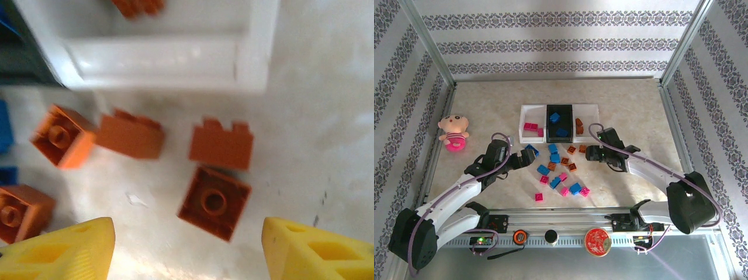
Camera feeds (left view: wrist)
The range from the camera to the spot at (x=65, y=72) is 5.2 inches.
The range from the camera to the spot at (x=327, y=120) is 5.3 inches.
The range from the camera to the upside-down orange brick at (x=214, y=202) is 5.0 inches.
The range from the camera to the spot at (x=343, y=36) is 5.3 inches.
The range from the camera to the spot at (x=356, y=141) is 5.1 inches.
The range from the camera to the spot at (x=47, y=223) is 6.7 inches.
